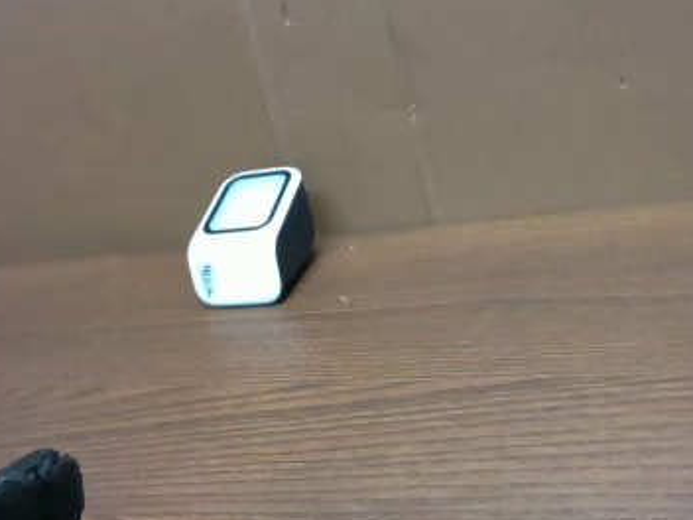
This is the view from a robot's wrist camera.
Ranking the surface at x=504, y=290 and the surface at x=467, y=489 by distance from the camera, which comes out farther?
the surface at x=504, y=290
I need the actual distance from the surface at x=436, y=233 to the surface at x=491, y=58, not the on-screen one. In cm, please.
My estimate is 17.6 centimeters.
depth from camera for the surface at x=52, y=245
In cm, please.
About 86.3 centimeters.
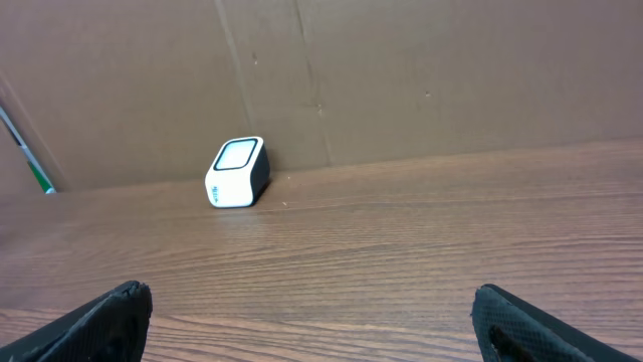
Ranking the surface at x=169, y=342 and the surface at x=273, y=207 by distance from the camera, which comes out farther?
the surface at x=273, y=207
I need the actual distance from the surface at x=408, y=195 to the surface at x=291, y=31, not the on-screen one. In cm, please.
My estimate is 34.4 centimeters.
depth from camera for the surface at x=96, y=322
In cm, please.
About 7.1 centimeters.
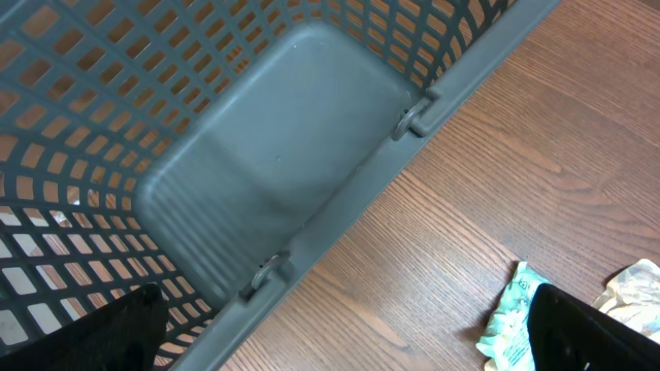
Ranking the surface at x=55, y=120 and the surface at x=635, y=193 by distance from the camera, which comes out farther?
the surface at x=635, y=193
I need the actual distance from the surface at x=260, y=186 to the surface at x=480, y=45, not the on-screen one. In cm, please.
My estimate is 32.3 centimeters.
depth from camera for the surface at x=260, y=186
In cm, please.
About 42.7 centimeters.
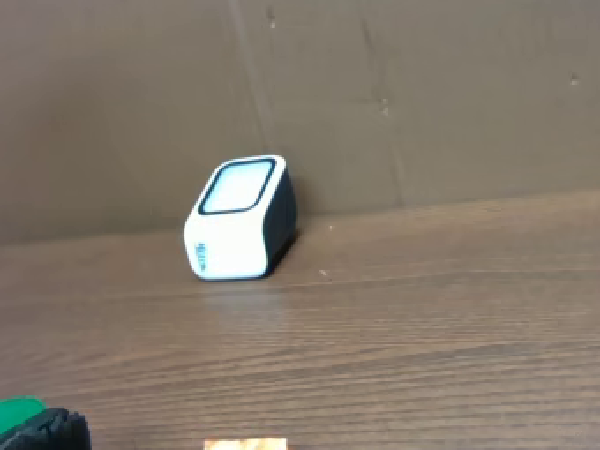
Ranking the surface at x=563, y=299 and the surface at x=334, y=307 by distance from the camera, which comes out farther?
the surface at x=334, y=307
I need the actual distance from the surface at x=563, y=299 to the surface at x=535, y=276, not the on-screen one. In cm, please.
My estimate is 4.1 centimeters.
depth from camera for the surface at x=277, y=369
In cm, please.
About 43.9 centimeters.
